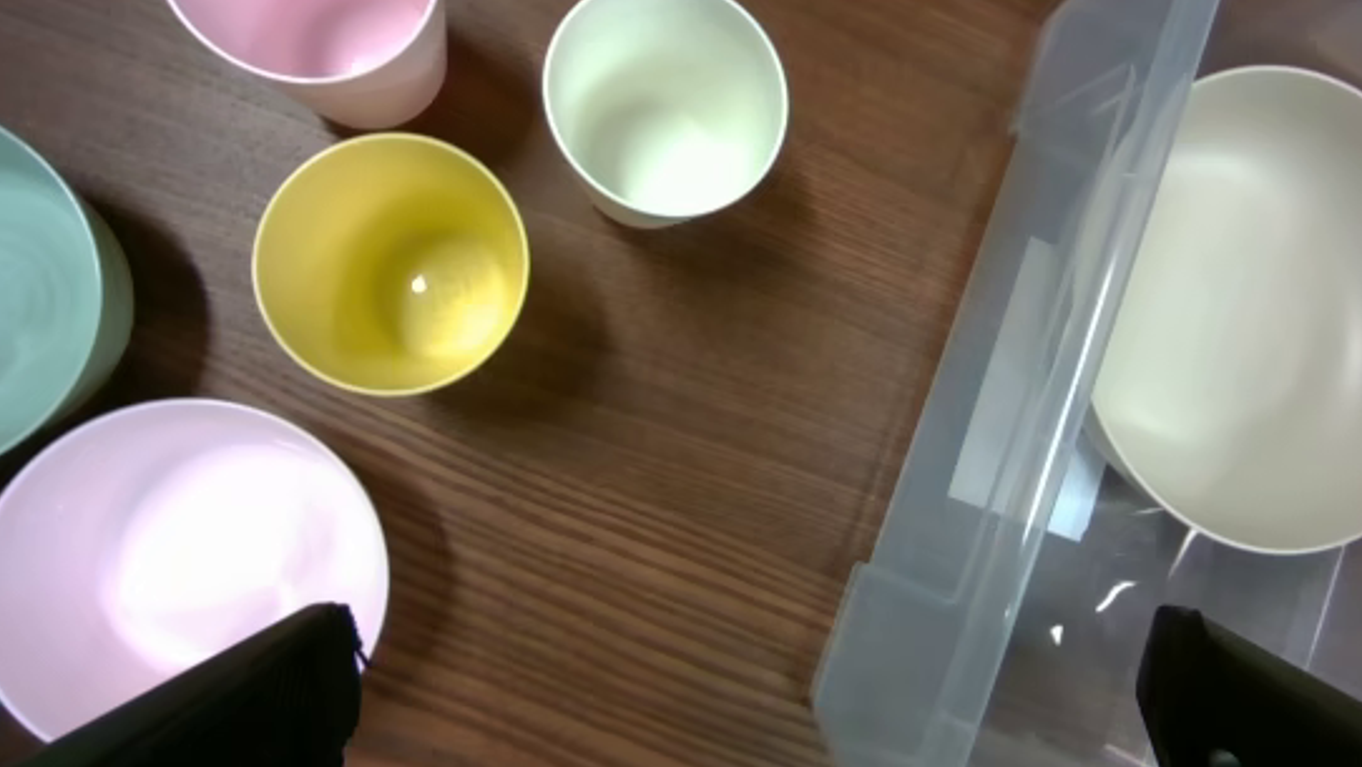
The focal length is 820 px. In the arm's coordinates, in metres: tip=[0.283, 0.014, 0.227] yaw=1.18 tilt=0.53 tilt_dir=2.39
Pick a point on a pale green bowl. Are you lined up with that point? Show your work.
Pale green bowl: at (41, 290)
Where the gripper would land: (628, 461)
Gap right in the image ~ -0.208 m
Gap up in the image ~ 0.062 m
Image right, in the arm's axes = (cos(yaw), sin(yaw)) = (cos(1.18), sin(1.18)) = (0.381, 0.925)
Image up, in the arm's axes = (-sin(yaw), cos(yaw)) = (-0.925, 0.381)
Move = gap right * image right + gap up * image up = -0.208 * (0.381, 0.925) + 0.062 * (-0.925, 0.381) = (-0.137, -0.169) m
Target = tip + move = (0.283, 0.014) + (-0.137, -0.169) = (0.146, -0.155) m
Distance to move = sqrt((-0.137)**2 + (-0.169)**2) = 0.218 m
Lined up (within 0.02 m)? 0.218 >= 0.02, so no
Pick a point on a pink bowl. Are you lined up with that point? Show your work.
Pink bowl: at (182, 526)
Where the gripper would land: (628, 461)
Gap right in the image ~ -0.162 m
Gap up in the image ~ -0.022 m
Image right, in the arm's axes = (cos(yaw), sin(yaw)) = (cos(1.18), sin(1.18)) = (0.381, 0.925)
Image up, in the arm's axes = (-sin(yaw), cos(yaw)) = (-0.925, 0.381)
Move = gap right * image right + gap up * image up = -0.162 * (0.381, 0.925) + (-0.022) * (-0.925, 0.381) = (-0.041, -0.158) m
Target = tip + move = (0.283, 0.014) + (-0.041, -0.158) = (0.242, -0.144) m
Distance to move = sqrt((-0.041)**2 + (-0.158)**2) = 0.163 m
Lined up (within 0.02 m)? 0.163 >= 0.02, so no
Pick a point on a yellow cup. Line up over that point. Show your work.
Yellow cup: at (388, 255)
Where the gripper would land: (628, 461)
Gap right in the image ~ -0.092 m
Gap up in the image ~ 0.079 m
Image right, in the arm's axes = (cos(yaw), sin(yaw)) = (cos(1.18), sin(1.18)) = (0.381, 0.925)
Image up, in the arm's axes = (-sin(yaw), cos(yaw)) = (-0.925, 0.381)
Move = gap right * image right + gap up * image up = -0.092 * (0.381, 0.925) + 0.079 * (-0.925, 0.381) = (-0.108, -0.055) m
Target = tip + move = (0.283, 0.014) + (-0.108, -0.055) = (0.175, -0.041) m
Distance to move = sqrt((-0.108)**2 + (-0.055)**2) = 0.121 m
Lined up already (within 0.02 m)? 0.121 >= 0.02, so no
